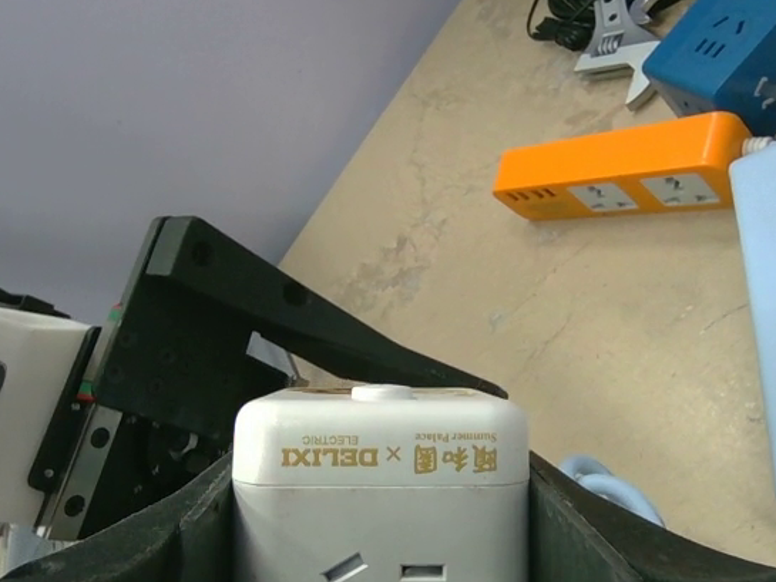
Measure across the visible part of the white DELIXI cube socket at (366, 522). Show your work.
Physical span ≈ 4.7 cm
Endpoints: (237, 522), (526, 522)
Span in the image = 526 − 237 = 289 px
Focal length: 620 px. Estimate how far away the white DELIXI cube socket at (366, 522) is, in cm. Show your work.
Depth = focal length × physical span ÷ span in the image = 620 × 4.7 ÷ 289 = 10.1 cm
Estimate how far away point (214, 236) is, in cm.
18.6
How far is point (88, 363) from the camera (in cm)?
17.9
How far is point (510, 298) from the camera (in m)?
0.443
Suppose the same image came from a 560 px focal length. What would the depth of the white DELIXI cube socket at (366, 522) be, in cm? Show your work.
Depth = focal length × physical span ÷ span in the image = 560 × 4.7 ÷ 289 = 9.1 cm
